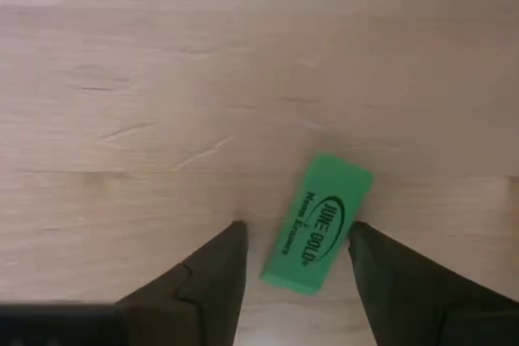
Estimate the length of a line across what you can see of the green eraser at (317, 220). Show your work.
True size ≈ 4.7 cm
Opposite edges: (285, 287), (347, 160)
Size in the image = √((347 − 285)² + (287 − 160)²) = 141 px
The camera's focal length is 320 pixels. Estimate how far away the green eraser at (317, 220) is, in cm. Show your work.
Distance = focal length × true size ÷ size in the image = 320 × 4.7 ÷ 141 = 10.7 cm
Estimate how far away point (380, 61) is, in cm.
9.4
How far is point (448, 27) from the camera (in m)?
0.092
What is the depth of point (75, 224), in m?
0.110
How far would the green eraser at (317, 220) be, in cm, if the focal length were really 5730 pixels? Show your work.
Distance = focal length × true size ÷ size in the image = 5730 × 4.7 ÷ 141 = 191.0 cm
